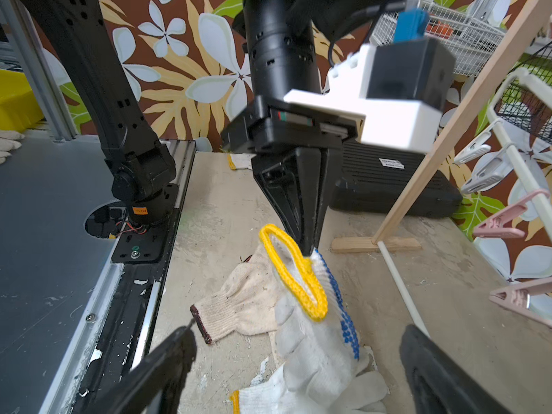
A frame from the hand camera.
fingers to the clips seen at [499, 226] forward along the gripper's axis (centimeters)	15
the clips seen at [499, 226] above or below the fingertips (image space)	above
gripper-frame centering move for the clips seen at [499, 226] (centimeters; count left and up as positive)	-22, -4
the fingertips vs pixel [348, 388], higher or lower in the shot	higher
